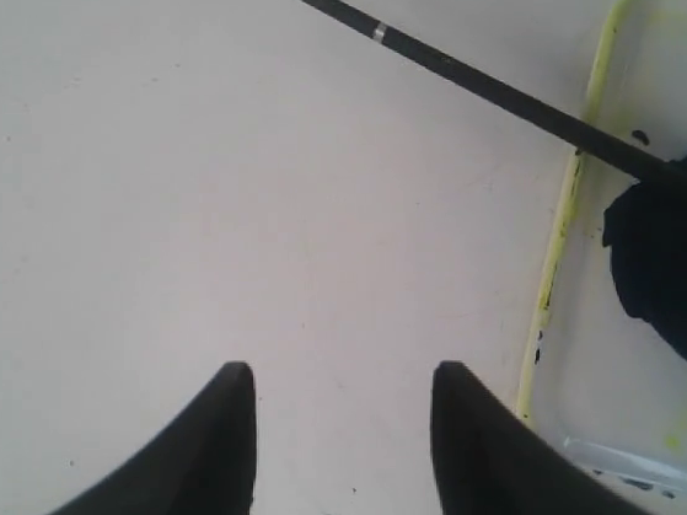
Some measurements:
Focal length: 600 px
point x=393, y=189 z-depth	33.0 cm
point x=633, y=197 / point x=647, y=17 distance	9.5 cm
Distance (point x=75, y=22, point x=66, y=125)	6.2 cm
